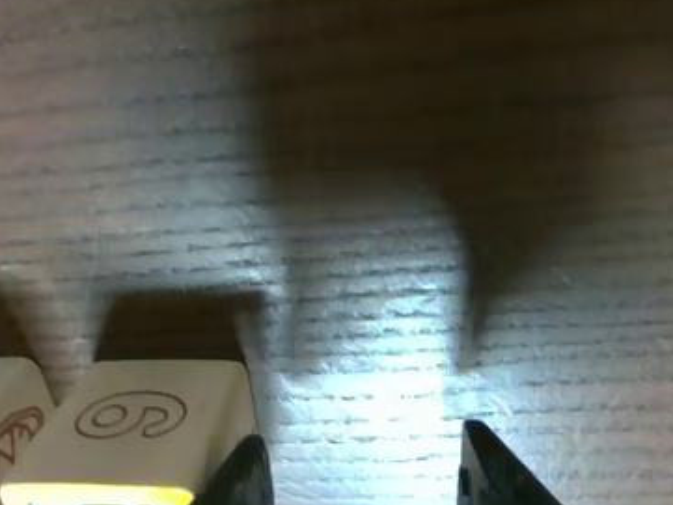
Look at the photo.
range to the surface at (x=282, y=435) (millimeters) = 115
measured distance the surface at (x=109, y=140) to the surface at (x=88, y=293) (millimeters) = 29
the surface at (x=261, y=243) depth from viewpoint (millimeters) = 99
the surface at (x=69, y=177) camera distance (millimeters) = 98
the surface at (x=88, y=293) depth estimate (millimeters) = 107
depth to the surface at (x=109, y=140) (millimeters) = 94
